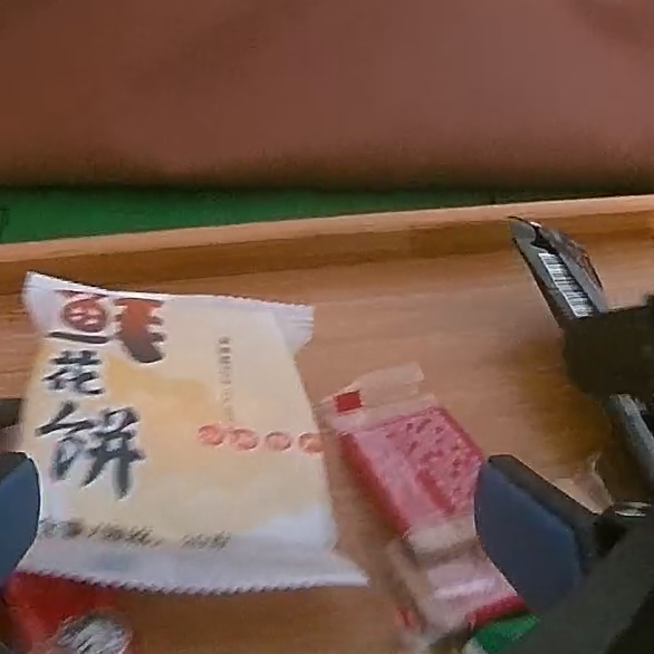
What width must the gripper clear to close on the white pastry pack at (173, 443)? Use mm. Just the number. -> 83
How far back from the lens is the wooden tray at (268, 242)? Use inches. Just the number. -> 13.0
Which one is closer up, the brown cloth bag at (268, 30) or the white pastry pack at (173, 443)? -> white pastry pack
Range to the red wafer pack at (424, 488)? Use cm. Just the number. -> 22.6
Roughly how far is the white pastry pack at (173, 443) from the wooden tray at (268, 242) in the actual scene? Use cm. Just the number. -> 12.9
